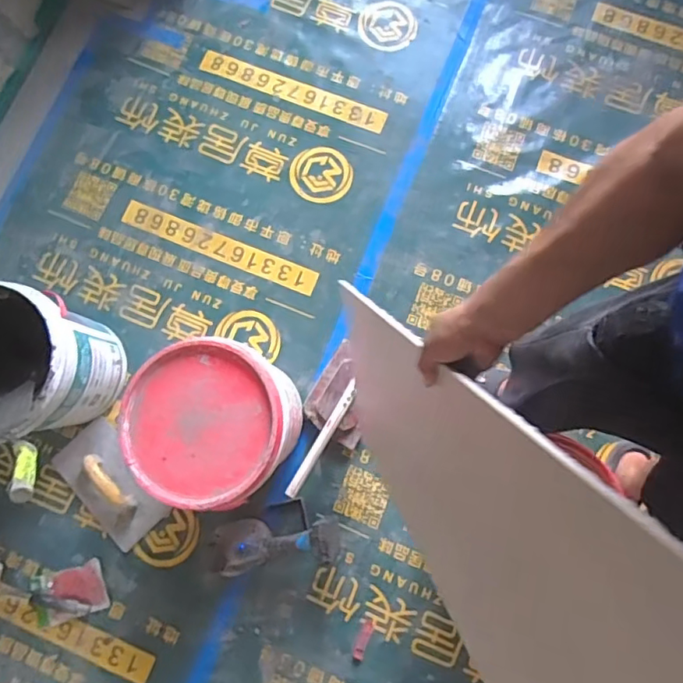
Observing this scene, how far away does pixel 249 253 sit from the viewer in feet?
4.646

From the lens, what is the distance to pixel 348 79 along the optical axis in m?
1.451

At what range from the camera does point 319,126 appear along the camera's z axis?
1447mm

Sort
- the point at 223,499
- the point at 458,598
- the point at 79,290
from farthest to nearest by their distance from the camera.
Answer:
the point at 79,290 → the point at 223,499 → the point at 458,598

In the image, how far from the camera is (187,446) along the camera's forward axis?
105.3 centimetres

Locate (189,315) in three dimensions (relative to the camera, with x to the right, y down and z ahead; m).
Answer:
(-0.390, -0.073, 1.402)

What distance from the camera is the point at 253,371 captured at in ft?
3.416

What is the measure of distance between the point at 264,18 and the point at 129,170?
57.3cm

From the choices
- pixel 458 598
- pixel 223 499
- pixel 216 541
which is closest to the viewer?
pixel 458 598

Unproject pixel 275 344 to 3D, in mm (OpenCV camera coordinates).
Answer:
(-168, 1, 1397)

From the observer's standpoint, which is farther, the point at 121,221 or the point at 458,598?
the point at 121,221

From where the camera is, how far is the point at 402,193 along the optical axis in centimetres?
143.1

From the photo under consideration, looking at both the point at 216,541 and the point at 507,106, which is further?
the point at 507,106

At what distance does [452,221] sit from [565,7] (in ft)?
2.391

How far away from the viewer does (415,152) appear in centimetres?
144.6

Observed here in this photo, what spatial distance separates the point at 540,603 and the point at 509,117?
1202 millimetres

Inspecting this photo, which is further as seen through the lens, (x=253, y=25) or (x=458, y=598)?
(x=253, y=25)

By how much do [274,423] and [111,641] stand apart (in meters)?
0.739

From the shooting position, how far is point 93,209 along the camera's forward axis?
1.421 metres

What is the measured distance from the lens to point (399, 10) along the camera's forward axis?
147.1 centimetres

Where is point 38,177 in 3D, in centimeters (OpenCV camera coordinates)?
(-81.6, -44.7, 143.8)

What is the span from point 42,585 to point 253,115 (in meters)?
1.280

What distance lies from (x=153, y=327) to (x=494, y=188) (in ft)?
3.191
